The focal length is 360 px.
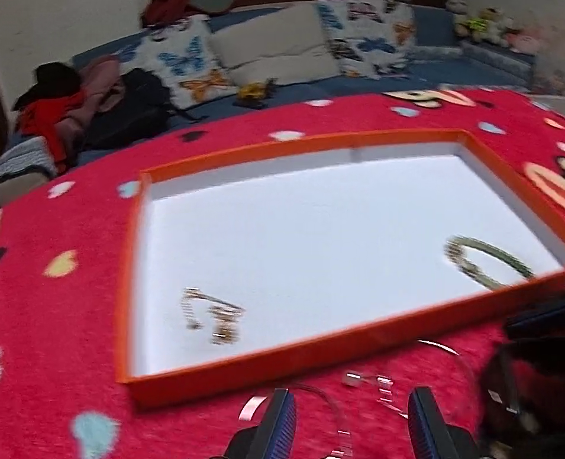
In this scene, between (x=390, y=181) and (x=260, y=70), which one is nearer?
(x=390, y=181)

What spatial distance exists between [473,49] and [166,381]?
242.6 centimetres

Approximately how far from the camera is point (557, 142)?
386mm

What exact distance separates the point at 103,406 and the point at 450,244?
245mm

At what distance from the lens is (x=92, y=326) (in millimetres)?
211

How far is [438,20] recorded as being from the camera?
1887 mm

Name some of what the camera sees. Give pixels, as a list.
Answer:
- thin silver hoop (319, 433)

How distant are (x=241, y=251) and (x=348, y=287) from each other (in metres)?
0.077

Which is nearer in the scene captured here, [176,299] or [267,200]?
[176,299]

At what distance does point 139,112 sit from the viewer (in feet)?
4.011

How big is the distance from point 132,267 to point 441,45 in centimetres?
236.7

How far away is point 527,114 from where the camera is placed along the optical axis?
1.516 ft

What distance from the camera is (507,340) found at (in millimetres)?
173

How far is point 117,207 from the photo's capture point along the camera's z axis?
1.027 feet

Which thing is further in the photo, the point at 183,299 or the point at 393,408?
the point at 183,299

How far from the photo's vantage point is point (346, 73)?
1.708 m

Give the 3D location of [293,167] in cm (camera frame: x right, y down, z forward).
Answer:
(0.9, -5.4, 31.3)

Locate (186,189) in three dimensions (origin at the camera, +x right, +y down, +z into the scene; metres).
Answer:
(-0.082, -0.036, 0.302)
